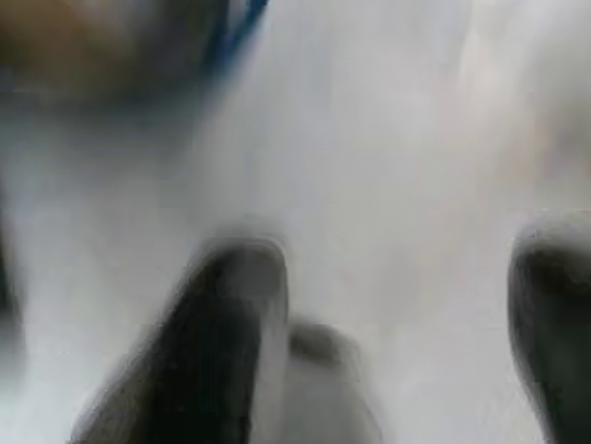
the point at (365, 245) camera range	62.9 centimeters.
the point at (504, 96) distance to camera	63.5 centimeters.
the point at (272, 104) z distance from camera	63.1 centimeters.
the point at (553, 203) camera distance	63.4 centimeters.
